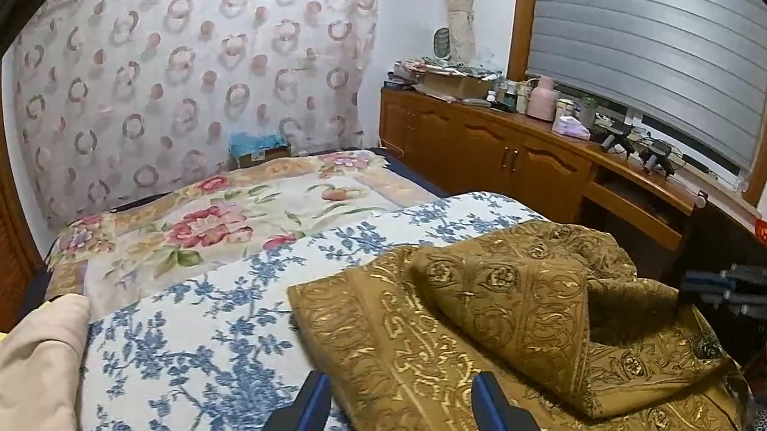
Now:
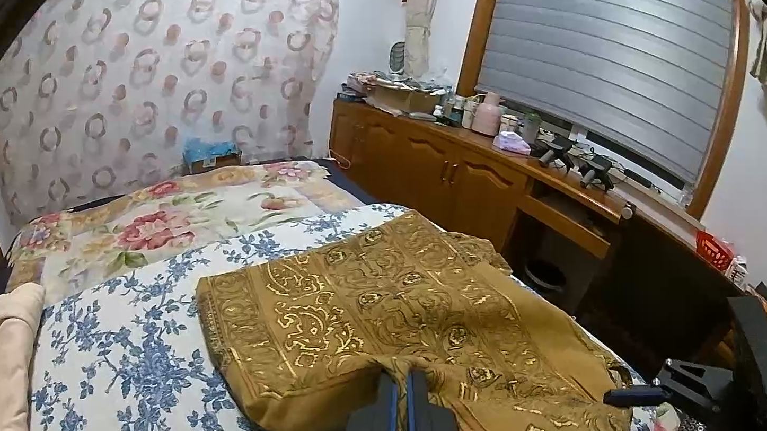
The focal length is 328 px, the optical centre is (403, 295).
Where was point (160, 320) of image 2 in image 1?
[253, 336]
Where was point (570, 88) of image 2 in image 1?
[622, 71]
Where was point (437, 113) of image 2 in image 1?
[490, 99]
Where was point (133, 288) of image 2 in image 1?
[208, 295]
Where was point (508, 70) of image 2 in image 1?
[558, 53]
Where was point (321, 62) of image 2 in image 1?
[365, 51]
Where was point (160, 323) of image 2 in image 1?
[253, 339]
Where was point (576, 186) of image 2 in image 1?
[639, 172]
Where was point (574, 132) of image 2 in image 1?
[629, 116]
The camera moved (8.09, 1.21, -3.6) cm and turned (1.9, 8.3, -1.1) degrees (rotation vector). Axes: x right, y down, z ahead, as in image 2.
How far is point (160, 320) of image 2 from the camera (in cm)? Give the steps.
In image 1: (253, 336)
Lens distortion: too large to triangulate
Depth ≈ 23.9 cm
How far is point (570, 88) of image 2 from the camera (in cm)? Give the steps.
In image 1: (622, 71)
Lens distortion: too large to triangulate
Depth ≈ 125.6 cm
